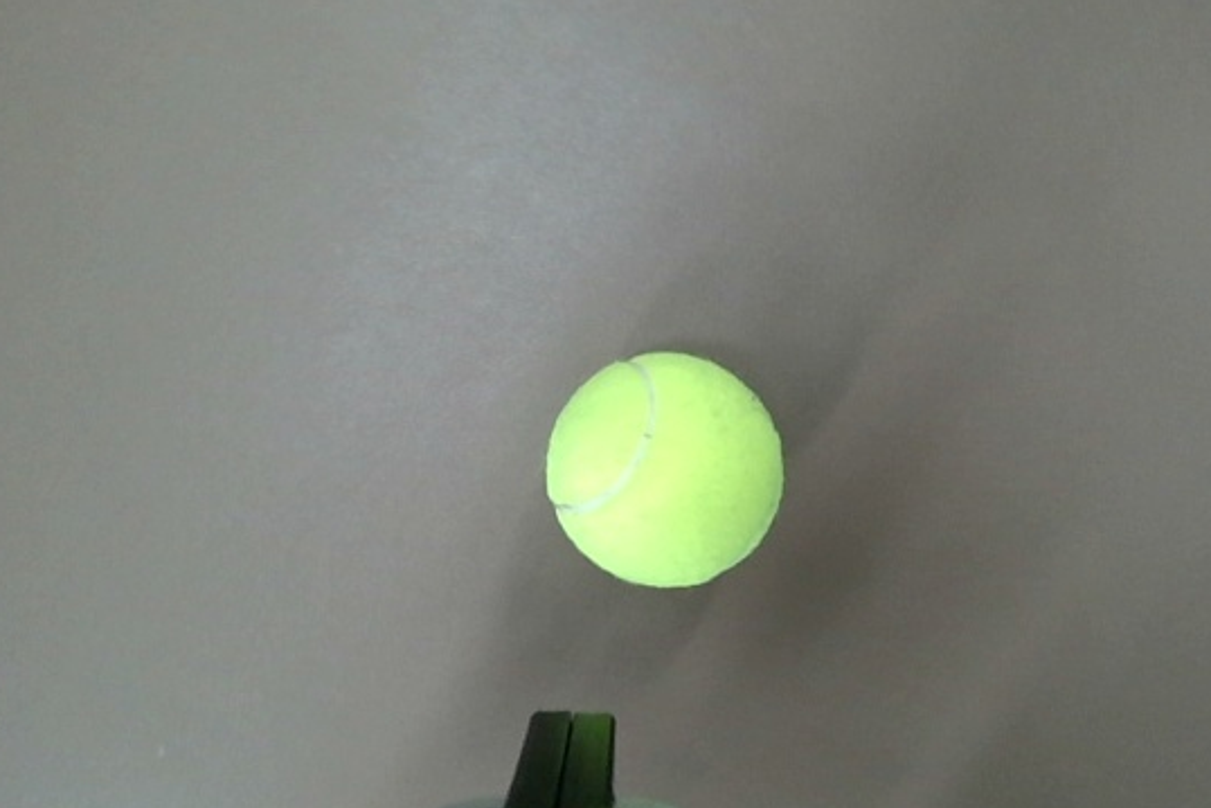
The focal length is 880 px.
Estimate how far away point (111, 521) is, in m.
0.270
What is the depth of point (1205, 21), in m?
0.255
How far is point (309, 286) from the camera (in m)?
0.264
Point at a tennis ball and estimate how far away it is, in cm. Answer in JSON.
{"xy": [667, 462], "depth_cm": 22.0}
